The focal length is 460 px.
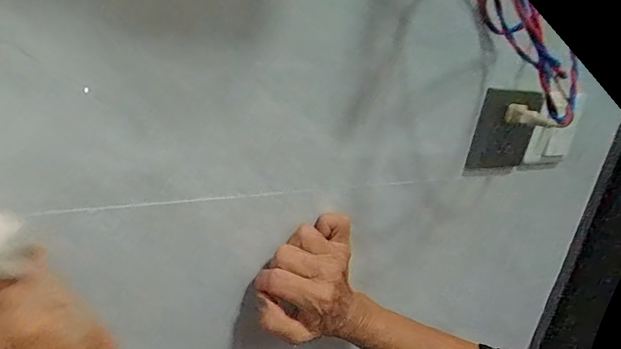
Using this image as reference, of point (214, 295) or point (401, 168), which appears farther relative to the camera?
point (401, 168)

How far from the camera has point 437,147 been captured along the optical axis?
18.60 inches

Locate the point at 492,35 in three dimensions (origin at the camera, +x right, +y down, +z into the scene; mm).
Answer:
(176, -135, 442)

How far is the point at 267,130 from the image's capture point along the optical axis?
1.135 feet

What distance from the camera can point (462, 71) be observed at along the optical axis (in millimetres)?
456

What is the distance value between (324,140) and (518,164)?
0.909 ft

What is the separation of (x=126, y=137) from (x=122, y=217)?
5.8 cm

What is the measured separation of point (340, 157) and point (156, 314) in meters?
0.198

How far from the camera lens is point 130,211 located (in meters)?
0.318

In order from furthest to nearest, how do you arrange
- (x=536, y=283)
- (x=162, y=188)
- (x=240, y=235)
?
1. (x=536, y=283)
2. (x=240, y=235)
3. (x=162, y=188)

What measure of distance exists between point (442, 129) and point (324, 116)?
15.1cm

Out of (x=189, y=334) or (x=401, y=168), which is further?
(x=401, y=168)

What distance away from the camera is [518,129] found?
476mm

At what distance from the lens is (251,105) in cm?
33.4

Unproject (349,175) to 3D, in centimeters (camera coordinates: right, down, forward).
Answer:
(3.6, 0.1, 41.6)

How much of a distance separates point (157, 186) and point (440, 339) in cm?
30.3

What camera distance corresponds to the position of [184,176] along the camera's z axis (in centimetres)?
32.8

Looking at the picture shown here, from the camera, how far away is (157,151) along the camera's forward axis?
0.311 m

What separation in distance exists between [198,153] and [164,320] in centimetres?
14.0

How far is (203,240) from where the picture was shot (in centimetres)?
35.6

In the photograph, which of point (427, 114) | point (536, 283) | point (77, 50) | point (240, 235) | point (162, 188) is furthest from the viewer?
point (536, 283)

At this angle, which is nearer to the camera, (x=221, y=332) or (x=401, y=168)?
(x=221, y=332)

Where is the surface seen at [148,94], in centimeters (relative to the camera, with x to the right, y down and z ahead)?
(-10.5, -5.2, 29.5)
